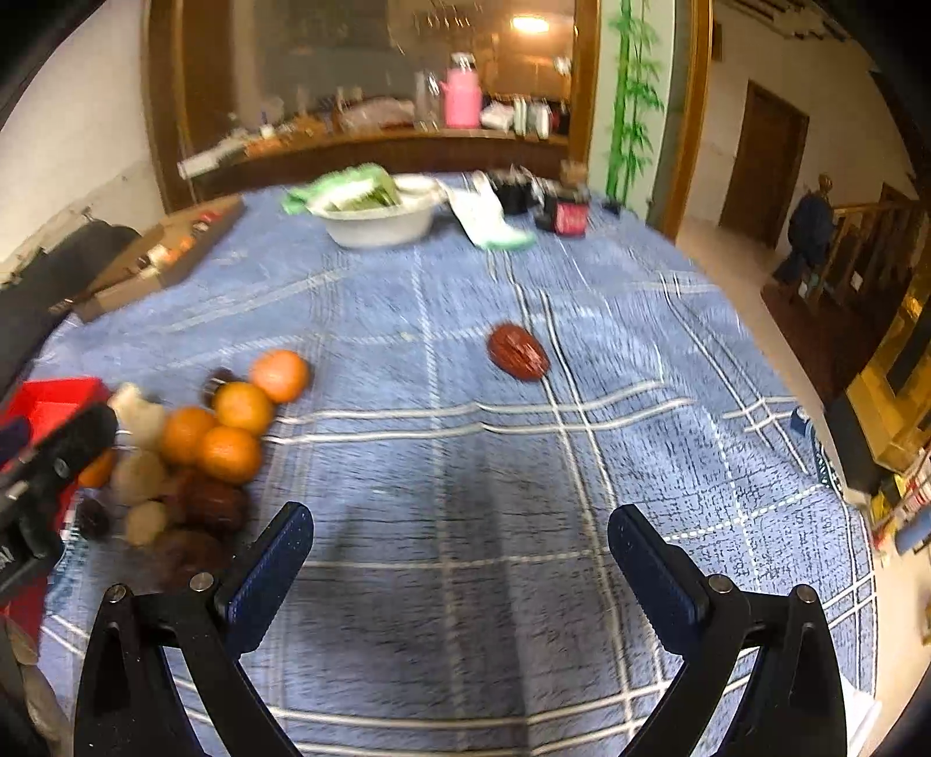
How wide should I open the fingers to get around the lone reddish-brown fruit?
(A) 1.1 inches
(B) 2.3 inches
A
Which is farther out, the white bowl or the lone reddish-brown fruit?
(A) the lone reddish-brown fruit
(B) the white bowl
B
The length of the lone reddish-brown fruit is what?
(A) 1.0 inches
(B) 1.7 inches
B
